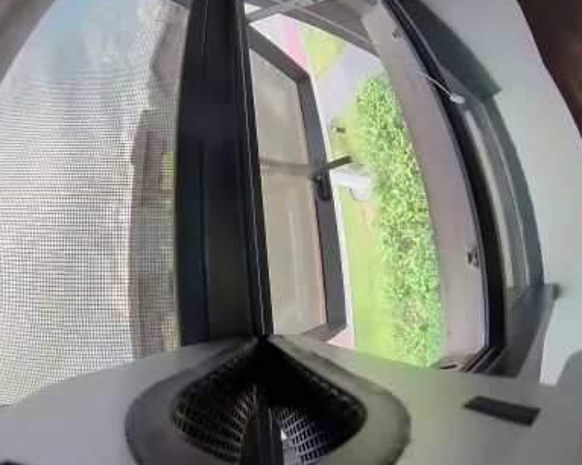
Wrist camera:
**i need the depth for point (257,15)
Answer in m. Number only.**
0.458

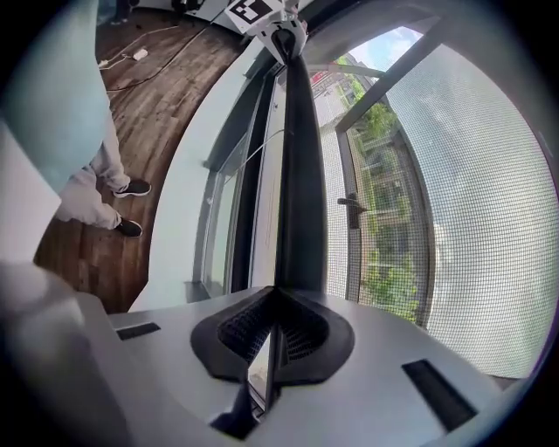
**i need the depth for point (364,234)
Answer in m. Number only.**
0.359

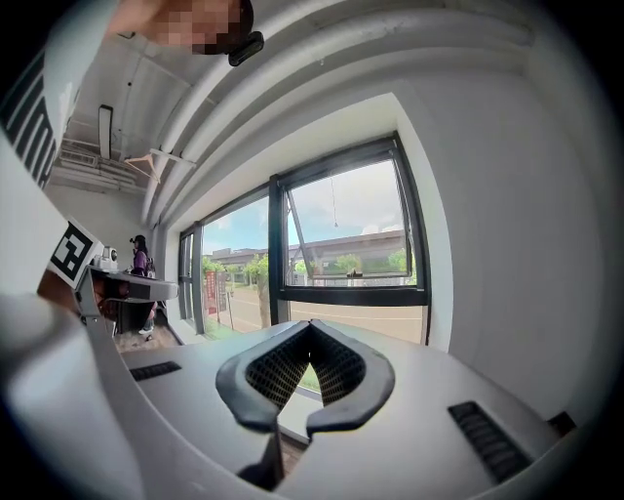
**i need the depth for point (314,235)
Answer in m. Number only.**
1.113

